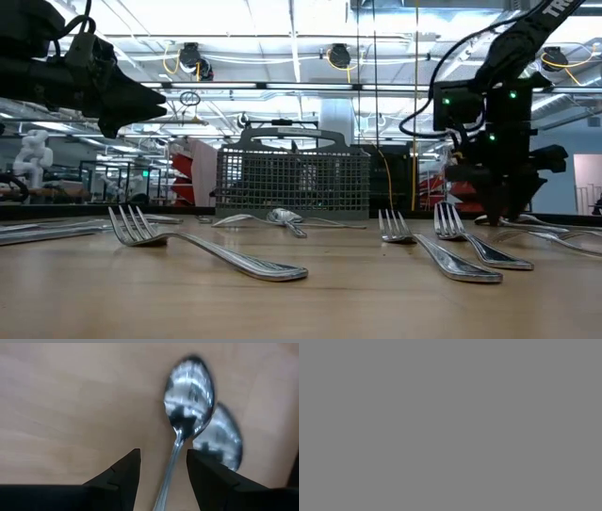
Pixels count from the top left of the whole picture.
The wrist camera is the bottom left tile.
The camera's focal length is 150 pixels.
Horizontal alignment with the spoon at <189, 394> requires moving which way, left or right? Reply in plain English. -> For alignment with the spoon at <189, 394>, the direction of travel is right.
